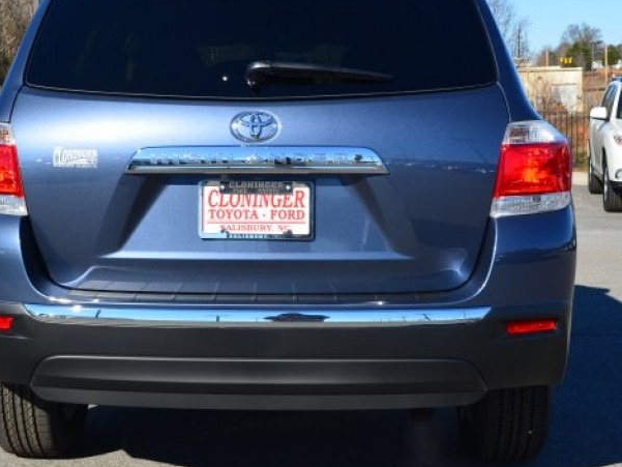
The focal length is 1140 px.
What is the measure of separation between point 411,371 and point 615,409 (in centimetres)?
213

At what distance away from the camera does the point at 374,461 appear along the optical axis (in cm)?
466

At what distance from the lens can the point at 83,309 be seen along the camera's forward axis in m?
3.70

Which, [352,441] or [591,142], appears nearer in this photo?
[352,441]

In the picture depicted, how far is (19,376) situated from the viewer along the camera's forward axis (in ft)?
12.5

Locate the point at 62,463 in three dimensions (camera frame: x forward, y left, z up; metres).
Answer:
(4.58, 1.00, -0.92)

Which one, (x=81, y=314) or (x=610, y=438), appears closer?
(x=81, y=314)

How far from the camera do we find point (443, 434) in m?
5.07

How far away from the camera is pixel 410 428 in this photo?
16.9 feet

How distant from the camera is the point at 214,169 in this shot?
3.70 meters

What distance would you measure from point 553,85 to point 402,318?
38.9 meters

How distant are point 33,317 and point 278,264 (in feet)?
2.70

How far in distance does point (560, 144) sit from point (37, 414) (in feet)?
7.26

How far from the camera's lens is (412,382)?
12.3ft

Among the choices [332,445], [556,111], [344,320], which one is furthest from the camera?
[556,111]

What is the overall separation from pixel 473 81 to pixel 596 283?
5.67m

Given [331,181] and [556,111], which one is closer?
[331,181]

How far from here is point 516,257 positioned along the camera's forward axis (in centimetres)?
380

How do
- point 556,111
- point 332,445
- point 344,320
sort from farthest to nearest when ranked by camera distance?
point 556,111 > point 332,445 > point 344,320

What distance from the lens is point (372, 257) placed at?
12.2ft

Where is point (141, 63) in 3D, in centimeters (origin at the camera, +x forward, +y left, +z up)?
(383, 58, 58)

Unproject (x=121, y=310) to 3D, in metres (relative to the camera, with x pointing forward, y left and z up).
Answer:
(3.67, 0.61, -0.25)

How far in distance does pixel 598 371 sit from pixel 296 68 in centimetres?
321
